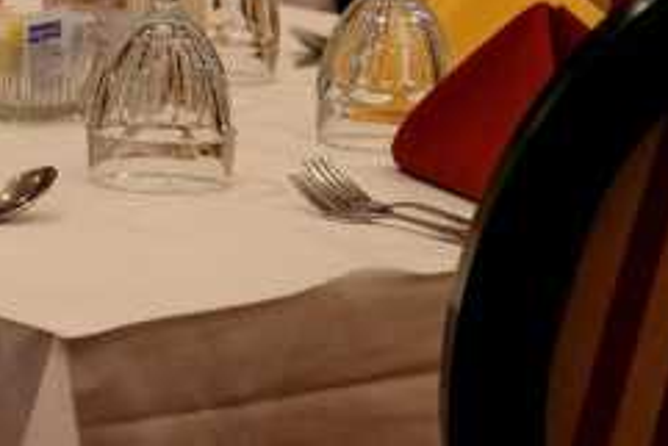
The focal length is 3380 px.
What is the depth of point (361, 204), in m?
1.91
